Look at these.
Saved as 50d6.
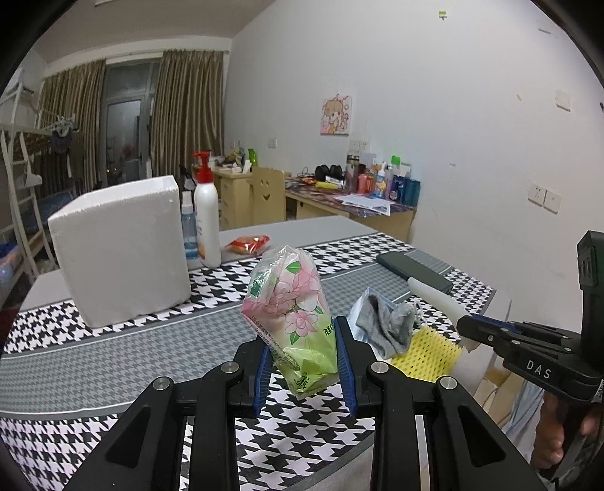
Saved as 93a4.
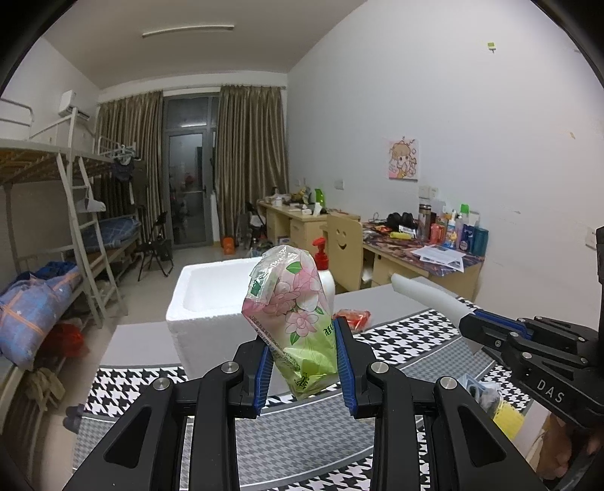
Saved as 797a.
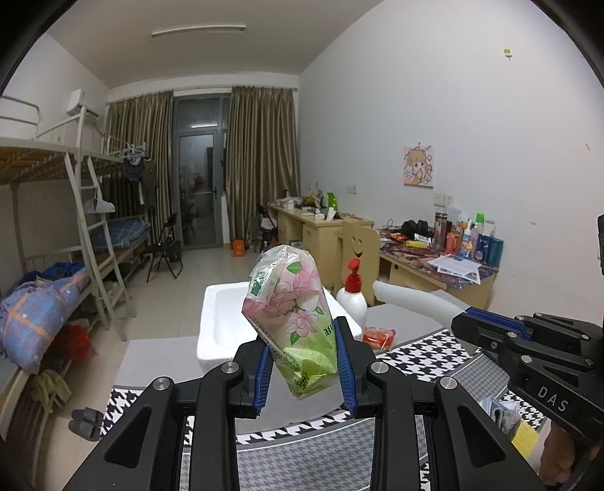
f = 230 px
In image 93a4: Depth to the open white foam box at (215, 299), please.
About 38.0 cm.

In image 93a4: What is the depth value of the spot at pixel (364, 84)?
It's about 164.6 cm away.

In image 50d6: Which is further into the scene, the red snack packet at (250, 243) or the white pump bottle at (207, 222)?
It would be the red snack packet.

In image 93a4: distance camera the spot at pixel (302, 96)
The spot at pixel (302, 96) sits about 281.7 cm away.

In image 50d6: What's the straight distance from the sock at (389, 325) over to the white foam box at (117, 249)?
Somewhere around 31.9 cm.

